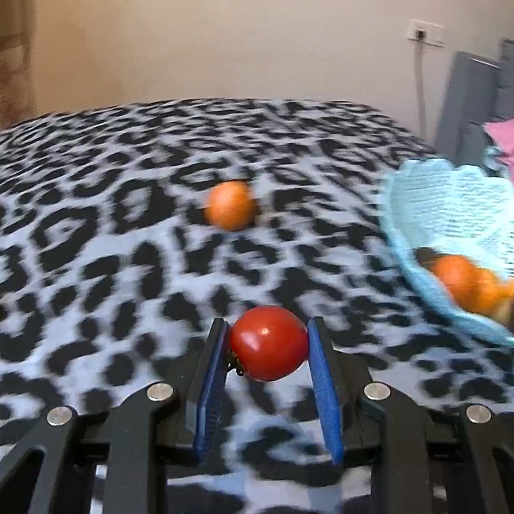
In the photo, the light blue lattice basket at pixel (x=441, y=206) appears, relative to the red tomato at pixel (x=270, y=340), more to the right.
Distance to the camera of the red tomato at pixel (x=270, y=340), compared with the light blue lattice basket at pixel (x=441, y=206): closer.
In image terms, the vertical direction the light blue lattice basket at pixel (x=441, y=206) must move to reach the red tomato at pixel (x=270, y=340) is down.
